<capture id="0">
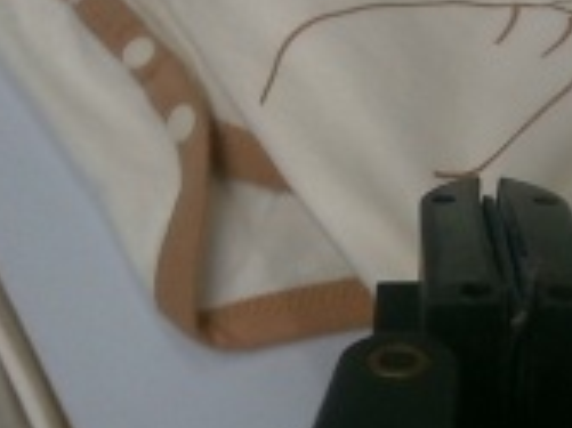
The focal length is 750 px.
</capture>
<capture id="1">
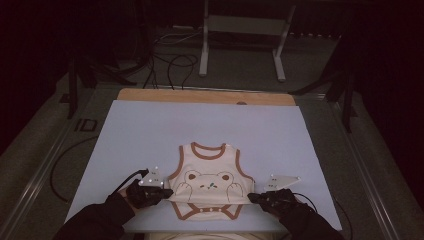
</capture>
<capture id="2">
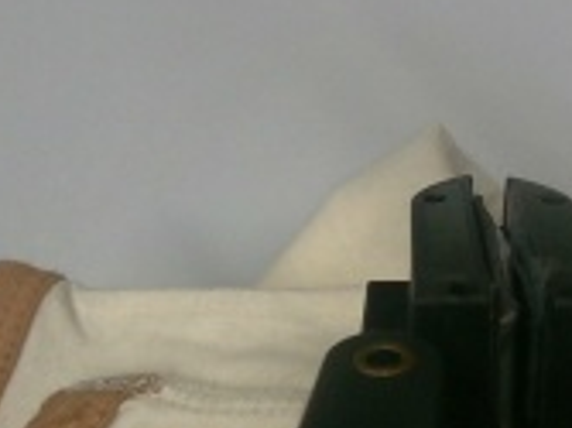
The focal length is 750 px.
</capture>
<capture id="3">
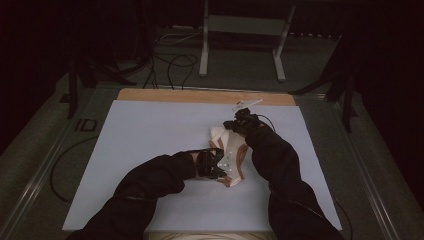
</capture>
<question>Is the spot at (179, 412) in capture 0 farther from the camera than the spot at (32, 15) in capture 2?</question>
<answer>No</answer>
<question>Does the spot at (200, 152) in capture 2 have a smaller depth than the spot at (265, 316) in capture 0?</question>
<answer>No</answer>
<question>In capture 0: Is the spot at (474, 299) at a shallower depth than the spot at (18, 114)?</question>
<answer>Yes</answer>
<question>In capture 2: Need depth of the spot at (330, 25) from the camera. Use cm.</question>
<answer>24 centimetres</answer>
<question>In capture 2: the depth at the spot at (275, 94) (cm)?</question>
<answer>23 centimetres</answer>
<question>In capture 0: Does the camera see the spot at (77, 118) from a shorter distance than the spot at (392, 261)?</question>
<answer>No</answer>
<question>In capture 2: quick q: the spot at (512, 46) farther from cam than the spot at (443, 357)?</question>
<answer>Yes</answer>
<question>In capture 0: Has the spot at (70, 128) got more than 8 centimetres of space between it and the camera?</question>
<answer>Yes</answer>
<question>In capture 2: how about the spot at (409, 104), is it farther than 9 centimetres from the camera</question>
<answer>Yes</answer>
